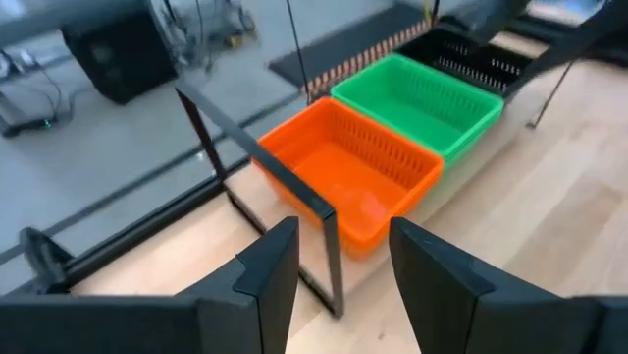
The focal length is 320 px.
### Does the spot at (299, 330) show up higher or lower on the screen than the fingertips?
lower

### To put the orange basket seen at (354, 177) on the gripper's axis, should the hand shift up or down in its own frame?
down

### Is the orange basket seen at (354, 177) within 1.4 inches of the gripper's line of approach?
nope

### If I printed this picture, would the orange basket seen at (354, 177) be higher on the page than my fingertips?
yep

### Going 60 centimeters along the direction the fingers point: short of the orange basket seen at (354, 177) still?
nope

